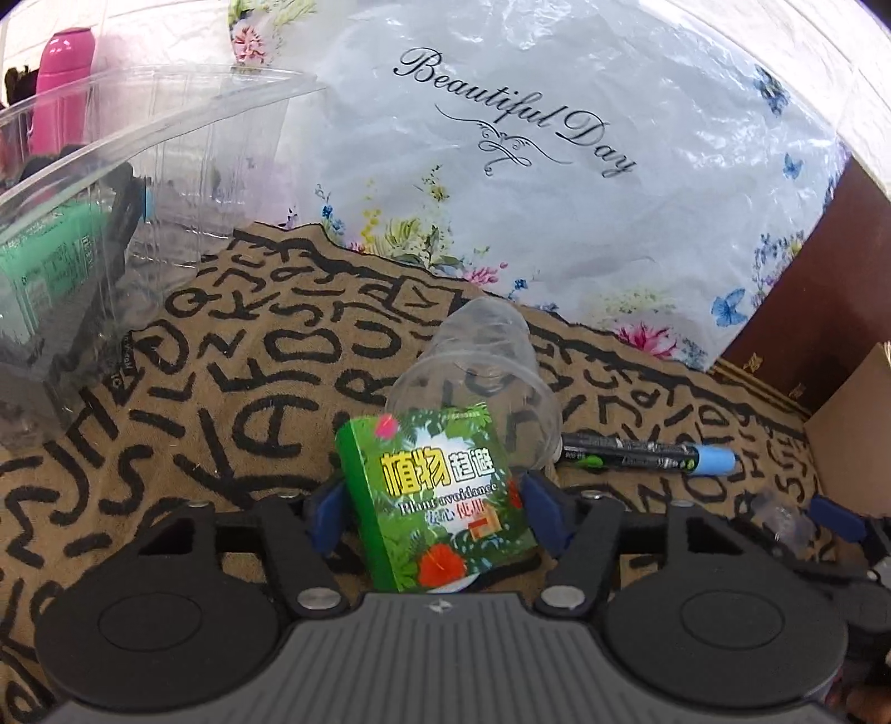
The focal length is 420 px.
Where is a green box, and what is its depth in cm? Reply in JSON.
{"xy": [434, 493], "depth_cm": 12.9}
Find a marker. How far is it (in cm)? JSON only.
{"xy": [586, 451], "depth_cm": 18.6}
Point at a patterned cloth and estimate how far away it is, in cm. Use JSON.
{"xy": [292, 333], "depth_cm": 20.2}
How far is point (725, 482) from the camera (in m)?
0.211
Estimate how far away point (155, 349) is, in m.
0.173
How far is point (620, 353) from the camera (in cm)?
27.7
